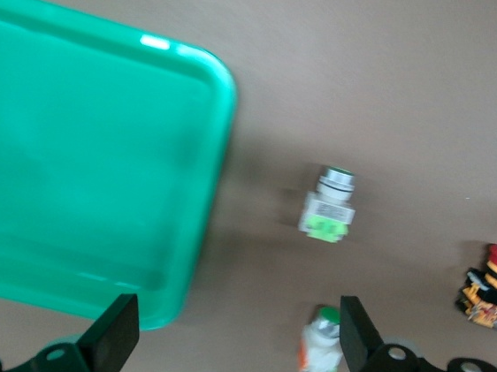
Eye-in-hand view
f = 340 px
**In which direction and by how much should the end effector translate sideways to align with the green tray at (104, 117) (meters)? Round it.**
0.13 m left

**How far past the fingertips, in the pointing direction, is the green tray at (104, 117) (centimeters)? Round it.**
15 cm

